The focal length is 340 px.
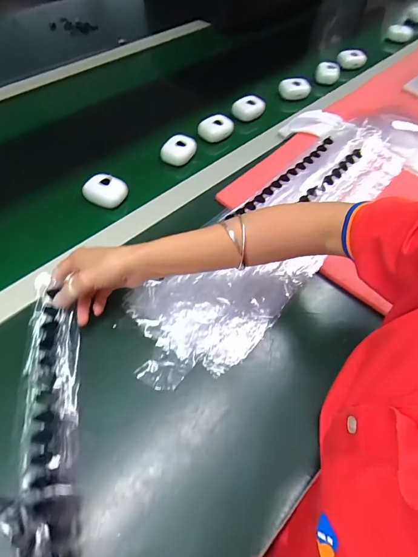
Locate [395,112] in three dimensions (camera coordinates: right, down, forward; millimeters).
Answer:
(382, -338, 696)

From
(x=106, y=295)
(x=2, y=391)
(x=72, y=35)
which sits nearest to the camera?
(x=106, y=295)

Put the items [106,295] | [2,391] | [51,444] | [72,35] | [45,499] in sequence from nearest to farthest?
[45,499] < [51,444] < [106,295] < [2,391] < [72,35]

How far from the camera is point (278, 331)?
1.346ft

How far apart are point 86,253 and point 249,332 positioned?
0.206 metres

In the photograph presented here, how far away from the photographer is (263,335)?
1.330 feet

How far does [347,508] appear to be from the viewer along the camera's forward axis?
0.710 feet

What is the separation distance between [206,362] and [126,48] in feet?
2.636

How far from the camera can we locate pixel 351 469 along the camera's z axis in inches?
9.16

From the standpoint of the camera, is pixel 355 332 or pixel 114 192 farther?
pixel 114 192

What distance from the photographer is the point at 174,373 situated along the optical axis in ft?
1.229

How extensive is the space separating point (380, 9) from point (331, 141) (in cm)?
175.0

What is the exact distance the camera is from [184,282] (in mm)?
424

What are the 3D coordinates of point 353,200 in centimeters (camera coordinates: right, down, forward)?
(22.5, -12.2, 53.2)

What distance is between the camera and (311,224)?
1.146 feet

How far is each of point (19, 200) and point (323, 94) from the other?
682 mm

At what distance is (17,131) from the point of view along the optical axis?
0.662 metres

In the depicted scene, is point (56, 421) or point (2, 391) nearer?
point (56, 421)

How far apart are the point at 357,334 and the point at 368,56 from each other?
2.492 ft

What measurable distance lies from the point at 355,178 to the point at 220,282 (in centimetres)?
29.1

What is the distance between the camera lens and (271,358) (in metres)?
0.394

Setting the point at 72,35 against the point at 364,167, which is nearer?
the point at 364,167

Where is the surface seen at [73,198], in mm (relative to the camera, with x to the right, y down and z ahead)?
(-277, -164, 698)
